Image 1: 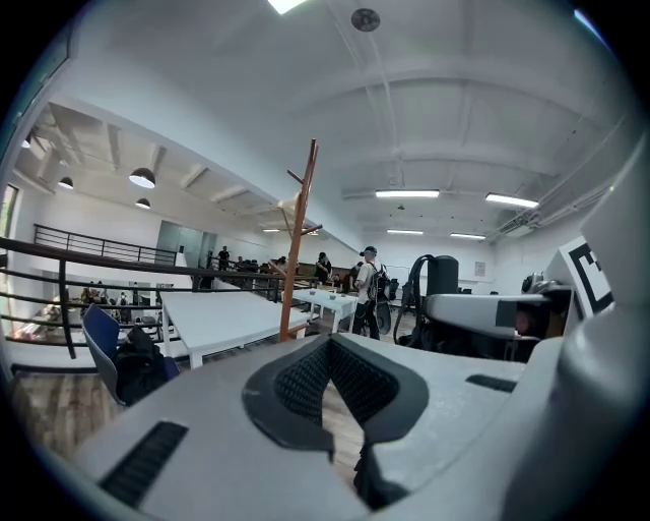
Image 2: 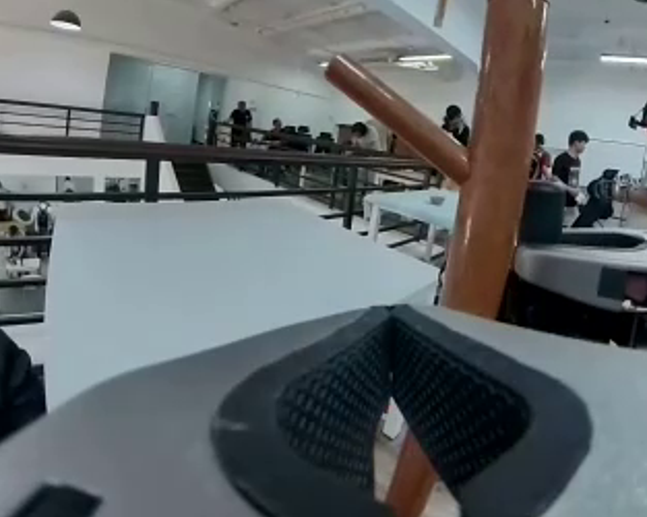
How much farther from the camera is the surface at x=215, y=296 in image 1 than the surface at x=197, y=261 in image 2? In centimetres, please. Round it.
46 cm
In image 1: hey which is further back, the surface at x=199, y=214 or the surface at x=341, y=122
The surface at x=199, y=214
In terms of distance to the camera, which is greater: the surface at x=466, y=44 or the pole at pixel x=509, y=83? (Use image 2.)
The surface at x=466, y=44
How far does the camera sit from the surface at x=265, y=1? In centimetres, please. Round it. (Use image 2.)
~429 cm
